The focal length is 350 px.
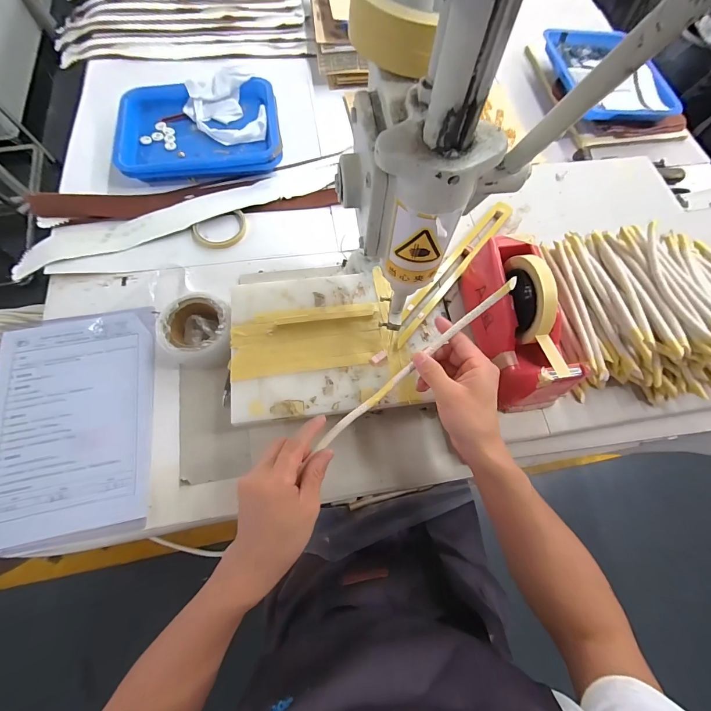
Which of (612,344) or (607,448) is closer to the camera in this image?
(612,344)

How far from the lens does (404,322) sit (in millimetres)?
473

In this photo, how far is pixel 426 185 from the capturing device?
0.227 m

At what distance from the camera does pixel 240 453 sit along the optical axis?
45.7 cm

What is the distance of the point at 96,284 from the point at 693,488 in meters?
2.400

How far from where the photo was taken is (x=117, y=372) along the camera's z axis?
49.2 centimetres

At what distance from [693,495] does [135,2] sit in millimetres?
2689

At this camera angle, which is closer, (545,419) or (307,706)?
(307,706)

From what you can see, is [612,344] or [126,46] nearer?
[612,344]

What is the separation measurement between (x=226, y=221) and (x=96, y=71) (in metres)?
0.460

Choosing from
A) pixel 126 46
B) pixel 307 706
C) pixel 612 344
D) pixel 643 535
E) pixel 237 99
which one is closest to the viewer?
pixel 307 706

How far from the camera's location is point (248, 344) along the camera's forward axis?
1.483 ft

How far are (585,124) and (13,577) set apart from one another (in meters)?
1.700

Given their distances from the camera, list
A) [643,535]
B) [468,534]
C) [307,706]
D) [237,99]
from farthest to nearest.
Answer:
[643,535] → [237,99] → [468,534] → [307,706]

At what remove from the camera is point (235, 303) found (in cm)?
48.1

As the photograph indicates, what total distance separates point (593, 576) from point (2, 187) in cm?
194.6

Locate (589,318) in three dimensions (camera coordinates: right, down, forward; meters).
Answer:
(0.286, -0.045, 0.424)

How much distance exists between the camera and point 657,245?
1.432 ft

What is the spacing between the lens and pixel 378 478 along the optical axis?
45.2cm

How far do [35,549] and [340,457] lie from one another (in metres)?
0.371

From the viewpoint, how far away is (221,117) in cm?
65.3

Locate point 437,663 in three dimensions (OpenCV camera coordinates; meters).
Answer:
(0.070, 0.261, 0.294)

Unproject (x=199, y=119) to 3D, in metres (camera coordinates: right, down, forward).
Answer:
(-0.289, -0.437, 0.640)
